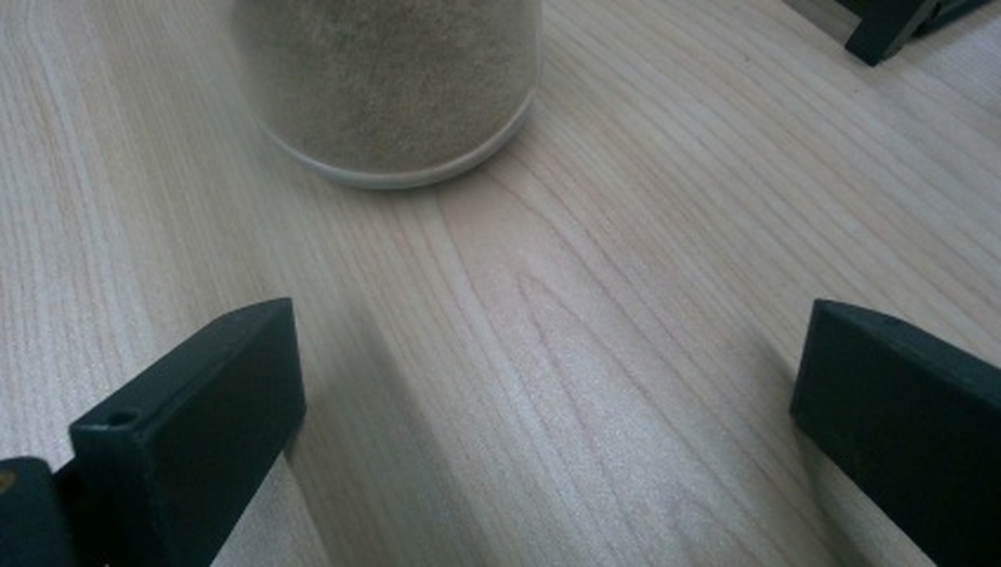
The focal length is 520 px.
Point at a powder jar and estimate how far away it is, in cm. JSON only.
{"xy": [390, 88], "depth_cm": 11.9}
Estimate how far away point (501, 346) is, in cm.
12.8
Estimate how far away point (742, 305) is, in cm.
13.3
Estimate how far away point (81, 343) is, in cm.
12.9
